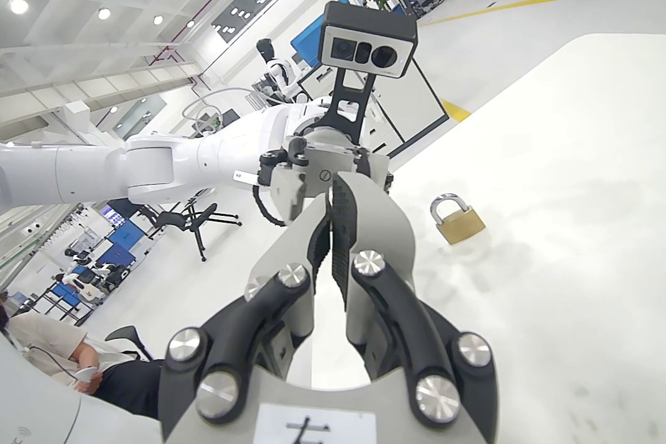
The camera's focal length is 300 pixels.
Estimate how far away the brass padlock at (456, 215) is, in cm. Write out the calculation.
True size: about 4.2 cm
Opposite edges: (438, 228), (470, 206)
Size in pixels = sqrt((470 - 438)^2 + (228 - 206)^2) = 39 px
Depth = focal length * true size / size in pixels = 300 * 4.2 / 39 = 32.3 cm
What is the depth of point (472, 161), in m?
0.427
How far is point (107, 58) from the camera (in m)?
5.084
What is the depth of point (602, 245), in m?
0.224
